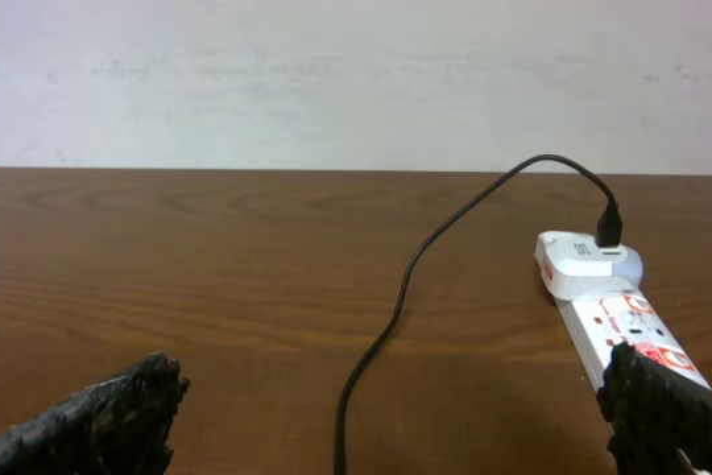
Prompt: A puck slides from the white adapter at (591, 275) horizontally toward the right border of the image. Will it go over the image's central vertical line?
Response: no

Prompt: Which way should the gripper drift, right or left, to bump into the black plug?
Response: right

